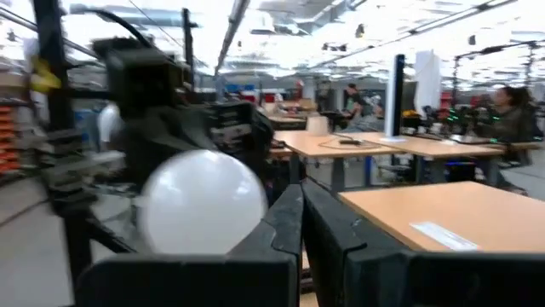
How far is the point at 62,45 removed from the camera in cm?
46.2

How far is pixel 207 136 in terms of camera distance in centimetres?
21.6

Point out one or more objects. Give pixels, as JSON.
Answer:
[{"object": "lightbulb", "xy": [200, 200]}]

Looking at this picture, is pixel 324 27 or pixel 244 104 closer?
pixel 244 104

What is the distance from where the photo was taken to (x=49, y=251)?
2058mm

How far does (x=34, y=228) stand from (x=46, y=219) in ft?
0.604

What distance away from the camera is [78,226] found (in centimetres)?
50.2

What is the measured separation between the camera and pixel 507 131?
2.741 m

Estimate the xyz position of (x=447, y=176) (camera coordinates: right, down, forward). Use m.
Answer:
(1.687, 0.245, 2.616)

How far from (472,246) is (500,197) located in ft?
1.749

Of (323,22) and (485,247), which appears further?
(323,22)

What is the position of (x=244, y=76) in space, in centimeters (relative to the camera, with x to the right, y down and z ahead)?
(-47.4, -132.2, 491.8)

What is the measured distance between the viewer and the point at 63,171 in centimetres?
18.6

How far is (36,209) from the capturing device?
9.404 feet

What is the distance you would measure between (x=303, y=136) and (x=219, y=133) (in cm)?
256.4

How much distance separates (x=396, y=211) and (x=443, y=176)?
1.909 meters

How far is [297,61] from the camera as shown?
5.019 metres

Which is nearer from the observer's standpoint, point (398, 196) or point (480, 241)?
point (480, 241)
